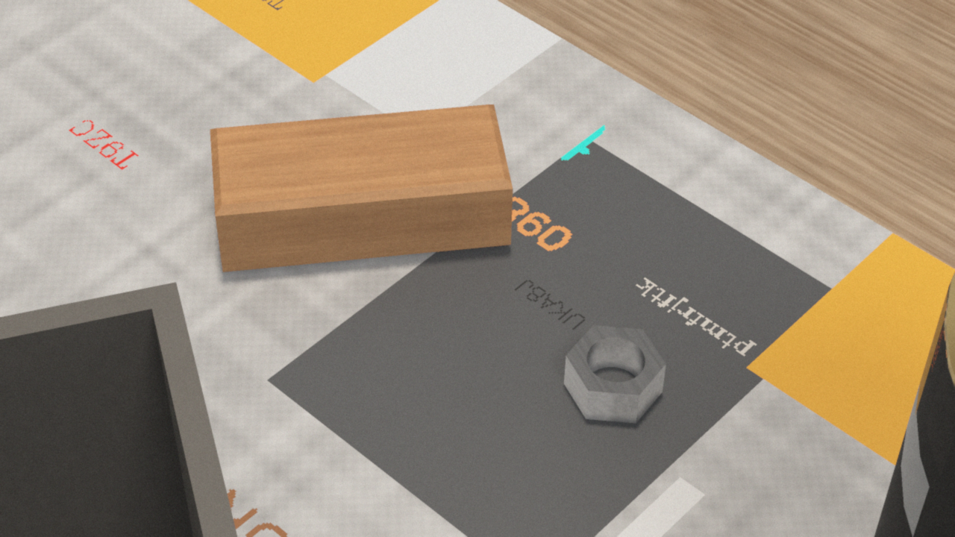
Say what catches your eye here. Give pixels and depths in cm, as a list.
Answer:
- block (360,187): 34.9 cm

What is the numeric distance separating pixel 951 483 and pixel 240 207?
174 mm

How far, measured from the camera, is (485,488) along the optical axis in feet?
1.06

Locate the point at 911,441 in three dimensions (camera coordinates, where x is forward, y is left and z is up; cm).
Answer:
(22.4, -5.4, -2.2)

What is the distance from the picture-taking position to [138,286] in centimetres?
35.5

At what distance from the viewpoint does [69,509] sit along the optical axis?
0.28m

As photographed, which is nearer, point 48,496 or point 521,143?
point 48,496

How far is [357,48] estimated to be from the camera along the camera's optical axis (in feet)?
1.33

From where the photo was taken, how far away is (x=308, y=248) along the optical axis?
355 mm

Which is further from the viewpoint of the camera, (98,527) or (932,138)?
(932,138)

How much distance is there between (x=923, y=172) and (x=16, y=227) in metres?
1.47

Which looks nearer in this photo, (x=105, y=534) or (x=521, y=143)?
(x=105, y=534)

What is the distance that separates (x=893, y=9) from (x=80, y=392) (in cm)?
174.9

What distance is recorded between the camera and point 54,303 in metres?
0.35

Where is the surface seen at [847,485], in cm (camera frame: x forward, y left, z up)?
(32.4, -6.7, -3.9)

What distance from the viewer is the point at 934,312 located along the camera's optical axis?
1.158ft

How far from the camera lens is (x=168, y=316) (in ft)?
0.82

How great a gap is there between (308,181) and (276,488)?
6.2 centimetres
